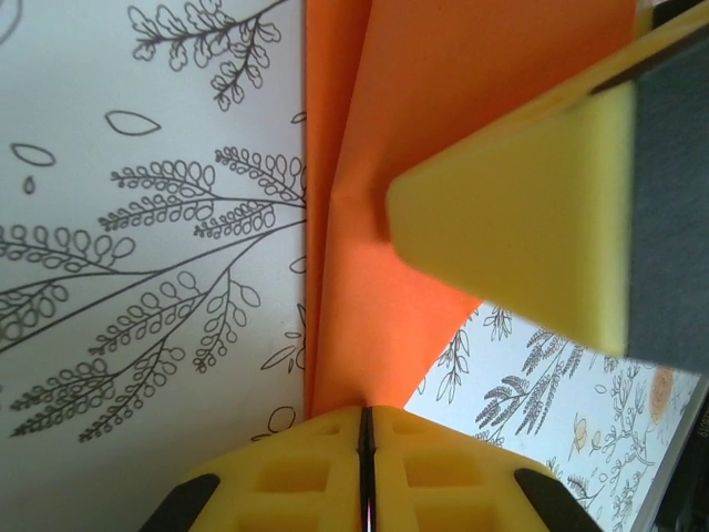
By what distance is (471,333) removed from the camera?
0.398ft

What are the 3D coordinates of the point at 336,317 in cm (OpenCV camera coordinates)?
(-0.4, 1.0, 8.5)

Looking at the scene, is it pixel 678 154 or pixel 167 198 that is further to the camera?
pixel 167 198

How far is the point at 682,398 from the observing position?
28.0cm

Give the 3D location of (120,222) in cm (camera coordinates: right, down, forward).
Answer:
(-3.5, -0.7, 6.3)

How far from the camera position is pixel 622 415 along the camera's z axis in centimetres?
20.8

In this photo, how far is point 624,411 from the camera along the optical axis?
20.9 cm

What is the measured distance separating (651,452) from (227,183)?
0.934 feet

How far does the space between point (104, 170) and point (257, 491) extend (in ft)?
0.166

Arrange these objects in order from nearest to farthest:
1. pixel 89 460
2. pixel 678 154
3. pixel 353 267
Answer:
pixel 678 154, pixel 89 460, pixel 353 267

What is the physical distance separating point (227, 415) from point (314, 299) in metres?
0.026

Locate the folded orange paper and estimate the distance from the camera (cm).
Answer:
[377, 321], 9.1 cm

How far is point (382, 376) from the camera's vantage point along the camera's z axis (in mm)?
95

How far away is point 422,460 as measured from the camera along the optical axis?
0.231 ft

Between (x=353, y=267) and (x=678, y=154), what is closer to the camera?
(x=678, y=154)

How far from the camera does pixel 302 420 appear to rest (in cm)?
8.7

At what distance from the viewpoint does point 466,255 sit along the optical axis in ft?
0.217
